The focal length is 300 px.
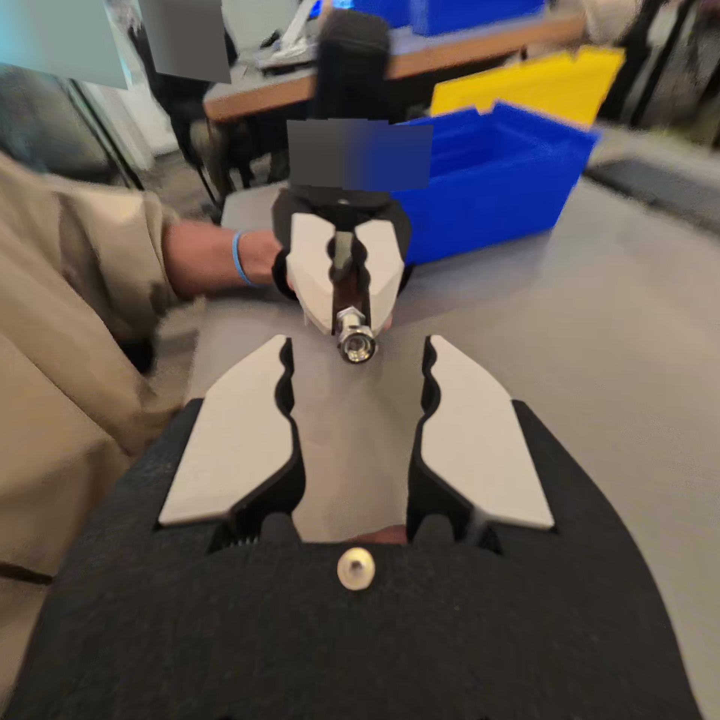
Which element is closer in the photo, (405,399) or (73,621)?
(73,621)

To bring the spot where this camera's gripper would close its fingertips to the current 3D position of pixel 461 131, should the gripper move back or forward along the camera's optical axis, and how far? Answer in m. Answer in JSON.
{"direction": "forward", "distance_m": 0.306}

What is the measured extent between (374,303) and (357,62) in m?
0.135

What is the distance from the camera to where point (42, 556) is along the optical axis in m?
0.233

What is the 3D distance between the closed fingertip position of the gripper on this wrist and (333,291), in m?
0.038

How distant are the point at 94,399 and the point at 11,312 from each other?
0.088m

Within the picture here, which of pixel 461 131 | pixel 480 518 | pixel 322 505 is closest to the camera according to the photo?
pixel 480 518

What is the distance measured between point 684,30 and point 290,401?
416.5 centimetres

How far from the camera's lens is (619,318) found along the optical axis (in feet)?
0.917

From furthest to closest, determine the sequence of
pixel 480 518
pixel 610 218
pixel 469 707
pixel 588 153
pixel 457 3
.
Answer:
pixel 457 3 > pixel 610 218 > pixel 588 153 > pixel 480 518 > pixel 469 707

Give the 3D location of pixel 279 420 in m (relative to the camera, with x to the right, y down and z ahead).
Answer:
(-0.022, 0.017, 0.082)

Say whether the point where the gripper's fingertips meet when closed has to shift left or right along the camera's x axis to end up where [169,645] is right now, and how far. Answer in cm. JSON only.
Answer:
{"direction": "left", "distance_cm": 2.6}

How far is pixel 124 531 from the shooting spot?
58 millimetres

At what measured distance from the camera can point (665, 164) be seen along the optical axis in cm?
45.1

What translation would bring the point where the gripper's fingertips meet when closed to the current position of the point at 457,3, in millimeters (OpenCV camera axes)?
(202, -727, 480)

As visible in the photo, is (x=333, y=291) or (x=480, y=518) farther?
(x=333, y=291)

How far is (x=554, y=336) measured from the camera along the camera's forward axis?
0.277 m

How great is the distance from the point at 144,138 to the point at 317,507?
17.924ft

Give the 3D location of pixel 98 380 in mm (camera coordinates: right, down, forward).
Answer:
(-238, 19, 275)

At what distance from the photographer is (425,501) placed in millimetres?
73

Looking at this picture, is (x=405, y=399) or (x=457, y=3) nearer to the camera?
(x=405, y=399)

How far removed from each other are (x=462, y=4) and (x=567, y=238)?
64.3 centimetres

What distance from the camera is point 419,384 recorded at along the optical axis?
269 millimetres

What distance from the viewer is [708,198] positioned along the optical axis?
1.241 ft

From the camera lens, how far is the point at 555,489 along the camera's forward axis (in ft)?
0.216

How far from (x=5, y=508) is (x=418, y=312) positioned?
1.202 feet

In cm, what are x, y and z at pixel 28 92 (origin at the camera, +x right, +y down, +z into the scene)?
(-316.2, -255.1, 287.9)
